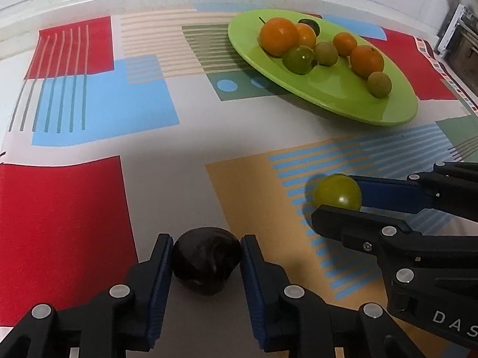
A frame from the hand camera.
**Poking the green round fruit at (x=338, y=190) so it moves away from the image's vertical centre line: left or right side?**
left

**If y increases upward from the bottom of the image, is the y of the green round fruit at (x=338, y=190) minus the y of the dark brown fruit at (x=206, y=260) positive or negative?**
positive

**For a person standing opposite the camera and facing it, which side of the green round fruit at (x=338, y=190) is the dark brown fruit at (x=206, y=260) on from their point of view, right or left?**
right

